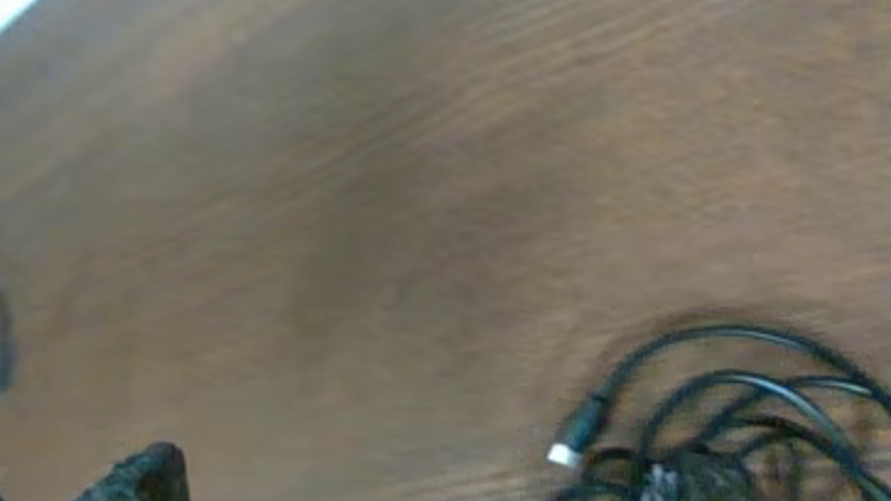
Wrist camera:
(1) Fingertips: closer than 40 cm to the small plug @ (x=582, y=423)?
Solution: yes
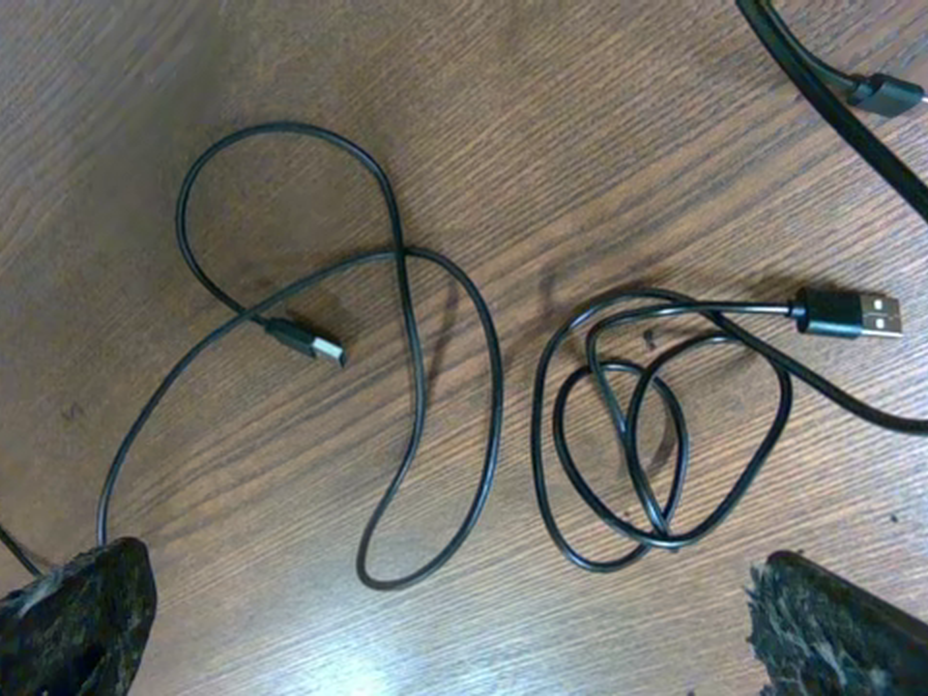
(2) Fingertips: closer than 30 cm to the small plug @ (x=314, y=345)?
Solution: yes
